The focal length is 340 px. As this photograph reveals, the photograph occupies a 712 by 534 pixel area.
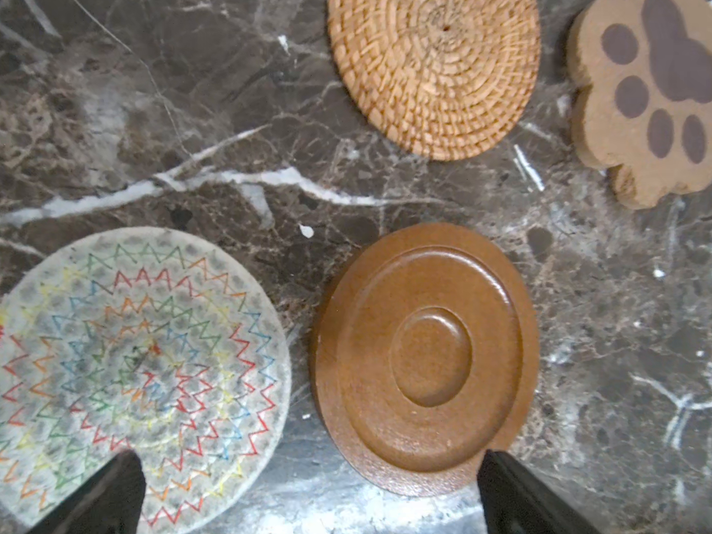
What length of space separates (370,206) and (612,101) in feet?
0.468

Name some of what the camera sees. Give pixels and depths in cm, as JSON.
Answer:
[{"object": "brown wooden coaster", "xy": [426, 358], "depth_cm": 15.4}, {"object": "beige woven coaster", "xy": [437, 71], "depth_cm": 16.0}]

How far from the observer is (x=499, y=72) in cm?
17.2

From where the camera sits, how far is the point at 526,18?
7.01 inches

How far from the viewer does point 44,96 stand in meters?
0.108

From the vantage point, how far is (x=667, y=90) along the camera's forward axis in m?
0.211

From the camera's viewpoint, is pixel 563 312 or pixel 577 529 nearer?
pixel 577 529

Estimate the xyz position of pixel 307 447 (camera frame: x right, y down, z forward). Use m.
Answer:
(-0.021, 0.072, 0.141)

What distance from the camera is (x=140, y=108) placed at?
11.9 cm

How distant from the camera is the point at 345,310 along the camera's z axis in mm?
136

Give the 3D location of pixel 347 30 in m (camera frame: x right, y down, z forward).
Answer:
(-0.005, -0.091, 0.144)

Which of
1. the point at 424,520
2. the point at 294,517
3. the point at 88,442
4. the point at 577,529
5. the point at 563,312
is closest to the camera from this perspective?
the point at 577,529

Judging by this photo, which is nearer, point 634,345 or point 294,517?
point 294,517

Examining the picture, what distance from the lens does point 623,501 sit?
8.06 inches

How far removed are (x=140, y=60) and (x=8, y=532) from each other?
164 mm

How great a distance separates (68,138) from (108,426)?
0.317ft

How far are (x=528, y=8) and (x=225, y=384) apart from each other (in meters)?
0.211

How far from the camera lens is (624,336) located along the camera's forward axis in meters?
0.207
